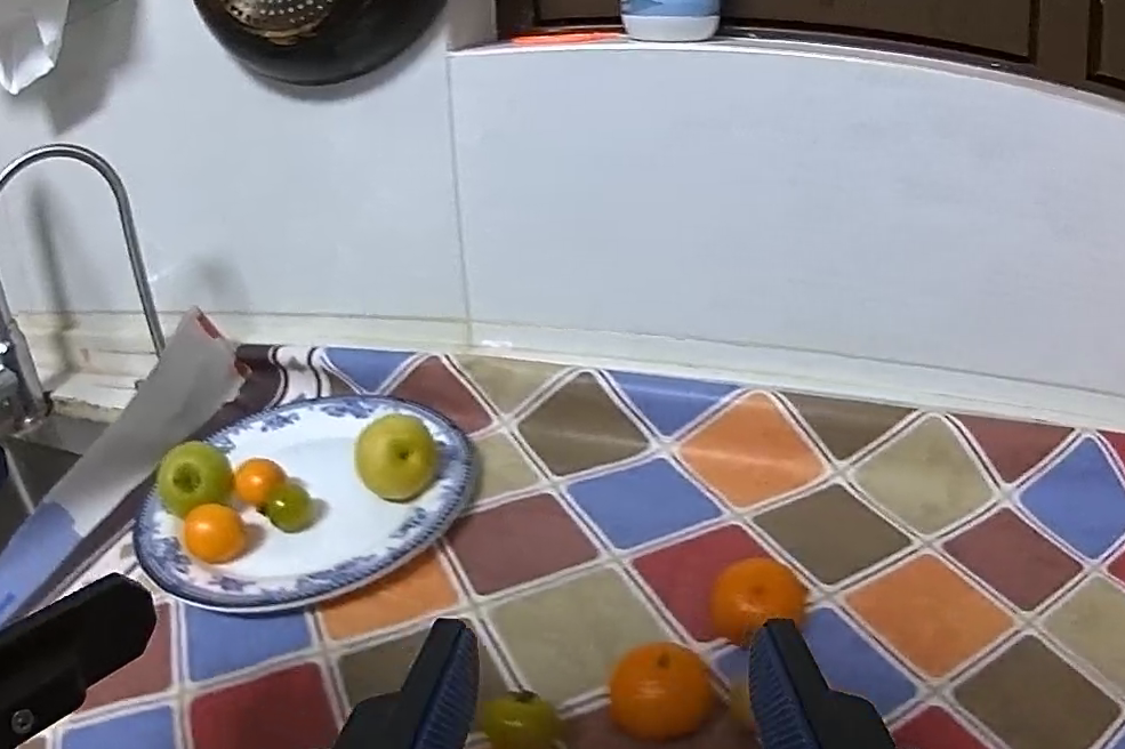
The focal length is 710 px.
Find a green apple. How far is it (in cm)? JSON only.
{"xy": [396, 456], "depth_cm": 38.3}
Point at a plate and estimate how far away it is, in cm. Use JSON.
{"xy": [364, 533], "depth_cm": 37.6}
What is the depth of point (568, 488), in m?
0.417
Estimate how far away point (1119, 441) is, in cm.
37.6
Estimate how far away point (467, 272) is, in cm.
46.4
